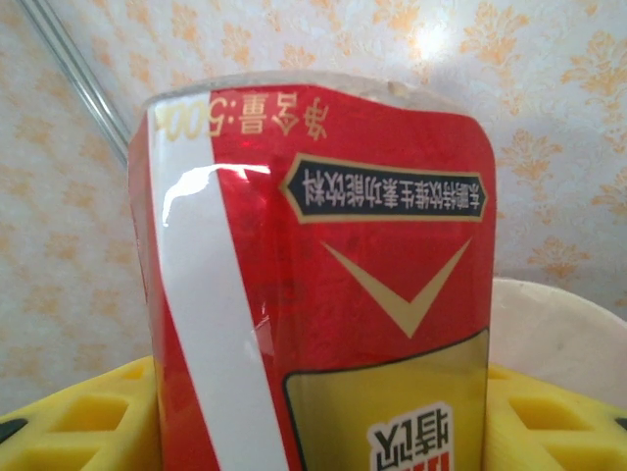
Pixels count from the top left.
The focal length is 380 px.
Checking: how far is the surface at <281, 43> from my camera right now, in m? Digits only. 0.463
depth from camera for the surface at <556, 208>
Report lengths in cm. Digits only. 39.1
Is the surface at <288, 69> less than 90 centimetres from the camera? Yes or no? Yes.
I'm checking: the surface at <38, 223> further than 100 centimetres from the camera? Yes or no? No.
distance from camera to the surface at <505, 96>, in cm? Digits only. 36.4
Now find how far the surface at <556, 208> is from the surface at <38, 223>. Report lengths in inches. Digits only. 29.2
